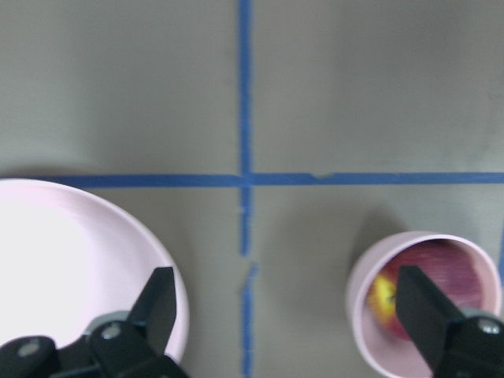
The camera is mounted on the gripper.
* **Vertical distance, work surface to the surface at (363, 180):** 0 mm
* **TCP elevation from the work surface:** 137 mm
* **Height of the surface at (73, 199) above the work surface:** 17 mm
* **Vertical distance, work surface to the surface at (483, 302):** 52 mm
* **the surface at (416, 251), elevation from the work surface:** 40 mm
